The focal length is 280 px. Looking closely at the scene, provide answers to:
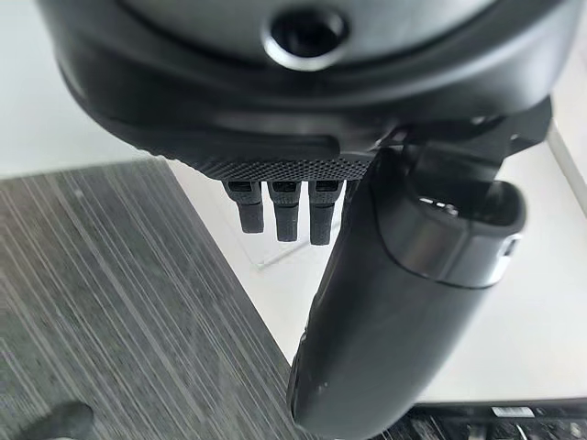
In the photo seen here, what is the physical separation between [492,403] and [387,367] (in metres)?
0.57

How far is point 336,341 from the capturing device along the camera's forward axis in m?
0.06

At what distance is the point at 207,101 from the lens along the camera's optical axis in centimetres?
4.9

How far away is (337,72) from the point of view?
4.6cm

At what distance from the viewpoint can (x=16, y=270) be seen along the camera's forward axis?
45.6 cm

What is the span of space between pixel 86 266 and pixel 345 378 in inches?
24.78

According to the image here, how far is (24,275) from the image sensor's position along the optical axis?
0.46 meters

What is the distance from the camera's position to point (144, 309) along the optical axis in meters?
0.57

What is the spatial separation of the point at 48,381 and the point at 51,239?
0.24 m

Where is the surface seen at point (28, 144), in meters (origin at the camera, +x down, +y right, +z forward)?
(-0.151, -0.469, 0.461)

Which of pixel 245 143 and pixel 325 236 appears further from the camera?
pixel 325 236

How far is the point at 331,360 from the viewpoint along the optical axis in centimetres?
6.5

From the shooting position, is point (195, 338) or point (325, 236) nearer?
point (325, 236)

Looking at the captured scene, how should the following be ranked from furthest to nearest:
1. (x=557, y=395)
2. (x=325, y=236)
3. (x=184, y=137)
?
(x=557, y=395) > (x=325, y=236) > (x=184, y=137)

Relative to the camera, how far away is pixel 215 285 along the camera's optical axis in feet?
2.27

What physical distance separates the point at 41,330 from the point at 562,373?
0.81 metres

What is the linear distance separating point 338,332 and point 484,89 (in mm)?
53

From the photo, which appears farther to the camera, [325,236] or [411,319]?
[325,236]

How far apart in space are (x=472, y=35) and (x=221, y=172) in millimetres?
77

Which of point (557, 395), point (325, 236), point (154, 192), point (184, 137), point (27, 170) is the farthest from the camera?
point (154, 192)

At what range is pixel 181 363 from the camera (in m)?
0.58

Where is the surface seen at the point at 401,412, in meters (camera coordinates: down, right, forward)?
(0.047, 0.025, 0.073)

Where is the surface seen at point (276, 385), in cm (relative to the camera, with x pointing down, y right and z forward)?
(39.1, -7.7, 71.2)
